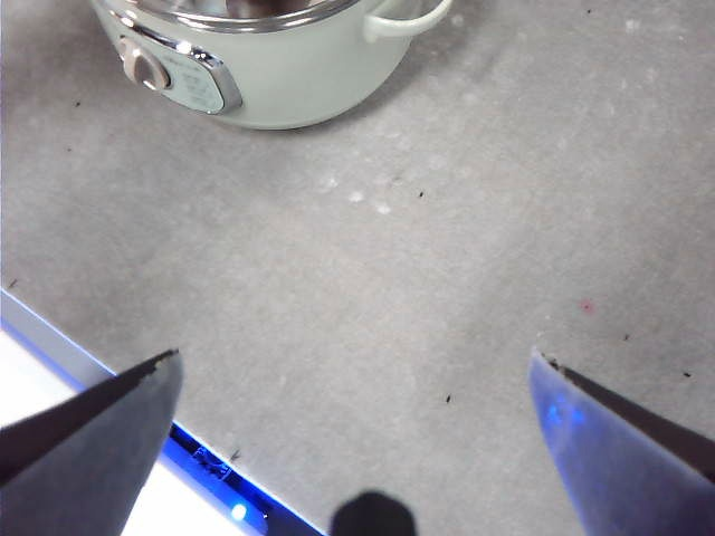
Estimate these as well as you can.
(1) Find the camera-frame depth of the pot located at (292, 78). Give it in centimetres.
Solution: ~35.0 centimetres.
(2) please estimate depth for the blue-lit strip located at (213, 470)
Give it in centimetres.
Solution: ~5.6 centimetres.
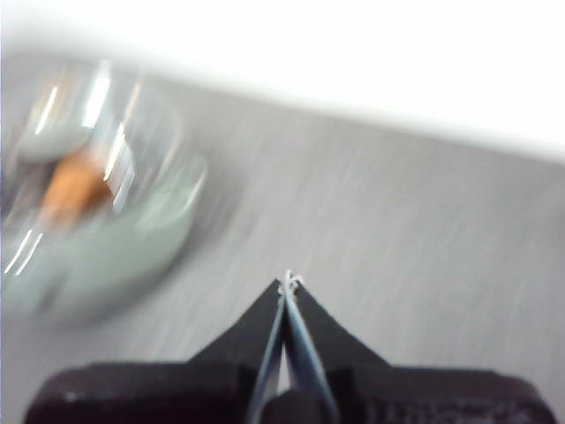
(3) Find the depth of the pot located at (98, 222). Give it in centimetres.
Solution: ~38.3 centimetres.
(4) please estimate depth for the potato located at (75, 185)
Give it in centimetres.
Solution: ~44.5 centimetres.
